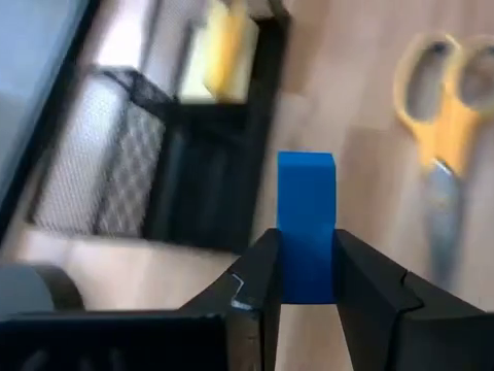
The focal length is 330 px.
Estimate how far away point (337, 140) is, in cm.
25.0
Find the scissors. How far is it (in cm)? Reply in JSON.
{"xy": [444, 128], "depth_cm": 21.4}
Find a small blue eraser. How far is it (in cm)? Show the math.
Pixel: (307, 169)
Edges: (306, 153), (306, 303)
Apparent size = 303 - 153 = 150 px
True size ≈ 4.5 cm
Distance = focal length · true size / apparent size = 330 · 4.5 / 150 = 9.9 cm
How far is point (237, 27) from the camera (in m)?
0.259
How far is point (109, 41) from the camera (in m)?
0.367
